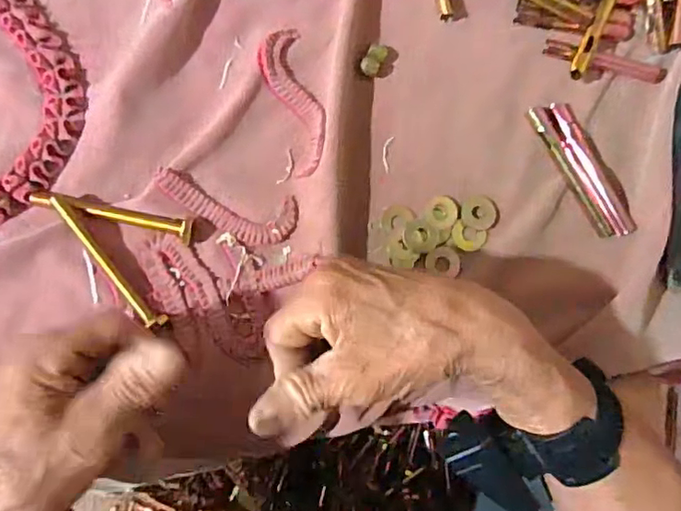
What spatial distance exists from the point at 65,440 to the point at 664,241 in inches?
14.80

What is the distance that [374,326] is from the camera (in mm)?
279

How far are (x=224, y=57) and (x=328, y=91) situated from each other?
7.9cm

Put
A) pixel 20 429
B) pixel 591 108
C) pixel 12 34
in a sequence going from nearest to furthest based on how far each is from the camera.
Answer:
pixel 20 429
pixel 12 34
pixel 591 108

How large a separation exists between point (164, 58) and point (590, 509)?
388 millimetres

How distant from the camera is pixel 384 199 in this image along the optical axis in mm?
393

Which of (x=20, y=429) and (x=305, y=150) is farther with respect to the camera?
(x=305, y=150)

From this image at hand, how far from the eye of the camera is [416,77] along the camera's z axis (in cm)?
40.6

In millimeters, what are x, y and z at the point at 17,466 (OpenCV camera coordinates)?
(-147, 97, 257)

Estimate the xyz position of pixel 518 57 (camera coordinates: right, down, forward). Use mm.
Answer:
(131, -146, 414)

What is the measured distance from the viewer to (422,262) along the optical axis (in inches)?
15.29

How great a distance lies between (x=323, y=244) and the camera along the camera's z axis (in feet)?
1.20

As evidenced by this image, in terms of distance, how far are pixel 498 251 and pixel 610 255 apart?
0.08 meters

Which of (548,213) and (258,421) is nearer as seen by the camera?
(258,421)

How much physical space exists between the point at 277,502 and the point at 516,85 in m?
0.51

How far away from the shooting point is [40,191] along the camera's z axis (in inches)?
14.43

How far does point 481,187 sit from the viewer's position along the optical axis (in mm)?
398

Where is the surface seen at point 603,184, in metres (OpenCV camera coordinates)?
(0.185, -0.050, 0.395)

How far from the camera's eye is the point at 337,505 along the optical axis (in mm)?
651

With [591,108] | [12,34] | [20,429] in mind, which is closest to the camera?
[20,429]

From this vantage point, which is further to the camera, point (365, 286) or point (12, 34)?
point (12, 34)

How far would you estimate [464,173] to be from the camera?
398 mm

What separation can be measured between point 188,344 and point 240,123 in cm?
15.4
